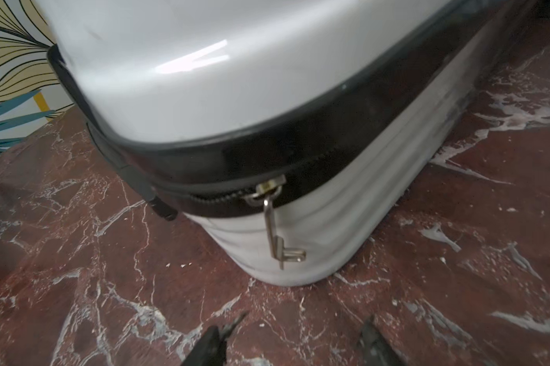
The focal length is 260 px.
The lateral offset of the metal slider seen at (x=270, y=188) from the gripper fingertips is 0.7 centimeters left.
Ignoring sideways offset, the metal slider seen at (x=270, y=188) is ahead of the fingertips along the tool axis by 1.7 centimeters.
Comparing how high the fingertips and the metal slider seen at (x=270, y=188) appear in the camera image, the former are lower.
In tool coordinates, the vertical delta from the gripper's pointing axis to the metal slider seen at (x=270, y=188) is 4.8 centimeters up.
